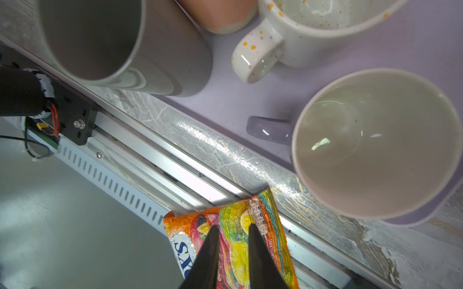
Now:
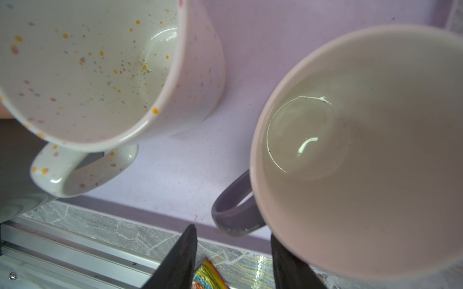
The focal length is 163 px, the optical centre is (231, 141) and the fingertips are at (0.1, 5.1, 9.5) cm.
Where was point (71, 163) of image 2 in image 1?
[268, 48]
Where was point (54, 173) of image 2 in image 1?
[258, 51]
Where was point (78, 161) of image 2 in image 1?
[270, 49]
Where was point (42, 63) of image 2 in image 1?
out of view
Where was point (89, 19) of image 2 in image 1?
out of view
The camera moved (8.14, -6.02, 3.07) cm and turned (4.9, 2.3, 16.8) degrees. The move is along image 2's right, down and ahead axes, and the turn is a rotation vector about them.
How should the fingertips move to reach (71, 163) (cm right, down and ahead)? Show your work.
In image 1: (268, 48)
Lens distortion: small
With the camera's turn undone = (268, 48) rotated by (-4.9, -2.3, -16.8) degrees = (235, 61)
Parallax in x = 235 − 71 = 164 px
Pixels from centre = 235 − 231 = 4 px
Depth = (focal length × move right − pixels from centre × move ahead) ÷ parallax = (163 × 8.14 − 4 × 3.07) ÷ 164 = (1326.82 − 12.28) ÷ 164 = 1314.54 ÷ 164 = 8.0 cm
Right of the camera = (x − centre x) × depth ÷ focal length = (71 − 231) × 8.0 ÷ 163 = -7.9 cm
Down from the camera = (y − centre y) × depth ÷ focal length = (163 − 141) × 8.0 ÷ 163 = 1.1 cm
Offset = (right, down, depth) − fingertips = (-7.9, 1.1, 8.0) − (0.1, 5.1, 9.5) = (-8.0, -4.0, -1.5) cm
Is that point where the fingertips would close? no
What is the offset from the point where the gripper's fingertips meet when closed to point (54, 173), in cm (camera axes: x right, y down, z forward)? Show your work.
In image 1: (258, 51)
Lens distortion: small
With the camera's turn undone = (258, 51) rotated by (-4.9, -2.3, -16.8) degrees = (227, 66)
Parallax in x = 227 − 54 = 173 px
Pixels from centre = 227 − 231 = -4 px
Depth = (focal length × move right − pixels from centre × move ahead) ÷ parallax = (163 × 8.14 − (-4) × 3.07) ÷ 173 = (1326.82 − (-12.28)) ÷ 173 = 1339.1 ÷ 173 = 7.7 cm
Right of the camera = (x − centre x) × depth ÷ focal length = (54 − 231) × 7.7 ÷ 163 = -8.4 cm
Down from the camera = (y − centre y) × depth ÷ focal length = (173 − 141) × 7.7 ÷ 163 = 1.5 cm
Offset = (right, down, depth) − fingertips = (-8.4, 1.5, 7.7) − (0.1, 5.1, 9.5) = (-8.5, -3.6, -1.8) cm
Is that point where the fingertips would close? no
